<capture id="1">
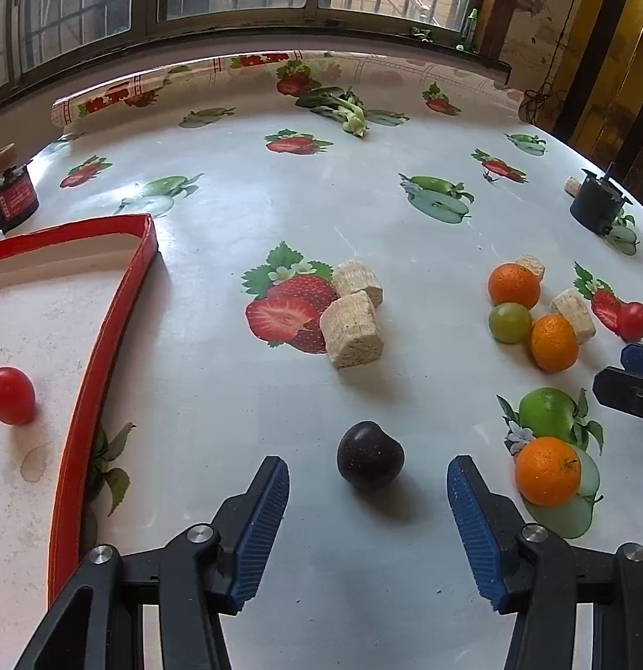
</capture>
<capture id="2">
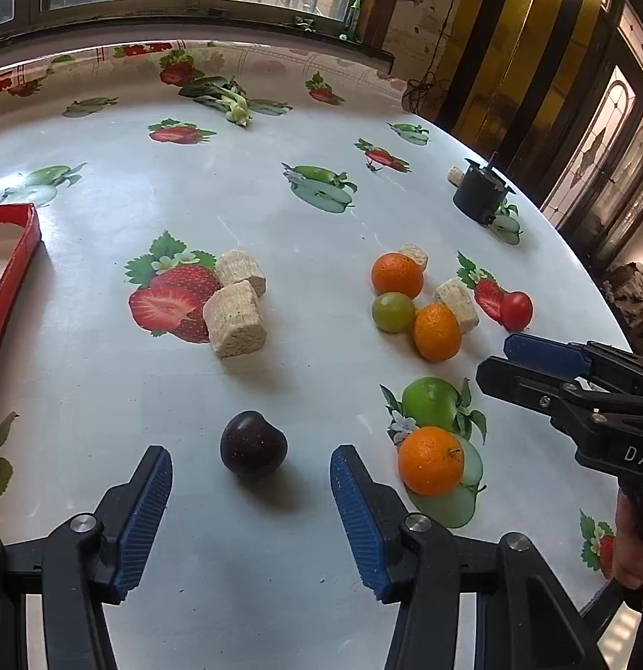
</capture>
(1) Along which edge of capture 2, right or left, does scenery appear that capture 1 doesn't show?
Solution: Right
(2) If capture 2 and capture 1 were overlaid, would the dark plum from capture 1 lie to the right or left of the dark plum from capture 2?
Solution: Right
